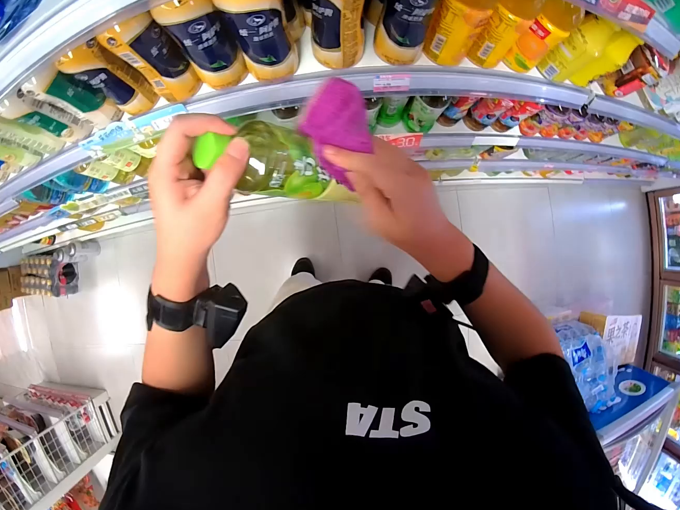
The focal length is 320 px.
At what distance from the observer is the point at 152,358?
0.299 meters

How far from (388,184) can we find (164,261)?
0.669 ft

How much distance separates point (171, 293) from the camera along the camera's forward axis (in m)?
0.257

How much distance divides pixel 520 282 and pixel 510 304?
1.262 m

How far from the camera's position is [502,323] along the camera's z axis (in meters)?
0.344

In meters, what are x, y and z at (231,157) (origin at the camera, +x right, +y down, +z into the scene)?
(-0.074, -0.068, 0.205)

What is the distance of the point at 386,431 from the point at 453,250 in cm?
18.9

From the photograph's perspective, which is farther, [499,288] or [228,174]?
[499,288]

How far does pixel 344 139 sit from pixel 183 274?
17.9 cm

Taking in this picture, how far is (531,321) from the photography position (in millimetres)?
332

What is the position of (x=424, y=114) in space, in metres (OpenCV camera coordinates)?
(0.158, -0.255, 0.530)

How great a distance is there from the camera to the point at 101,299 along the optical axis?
1.377m

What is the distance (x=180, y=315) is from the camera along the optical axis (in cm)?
26.8

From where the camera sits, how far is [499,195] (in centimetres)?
130.3

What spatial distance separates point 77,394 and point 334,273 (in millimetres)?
1552

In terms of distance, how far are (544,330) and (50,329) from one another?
228.1 centimetres

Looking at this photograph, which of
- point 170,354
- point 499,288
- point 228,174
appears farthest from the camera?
point 499,288

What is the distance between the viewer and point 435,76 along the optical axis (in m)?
0.389

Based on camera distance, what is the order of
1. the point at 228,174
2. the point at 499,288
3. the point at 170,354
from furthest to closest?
the point at 499,288 → the point at 170,354 → the point at 228,174

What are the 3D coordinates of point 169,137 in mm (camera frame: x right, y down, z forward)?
(-115, -83, 187)

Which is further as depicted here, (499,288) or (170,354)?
(499,288)

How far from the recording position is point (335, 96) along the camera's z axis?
0.240 metres
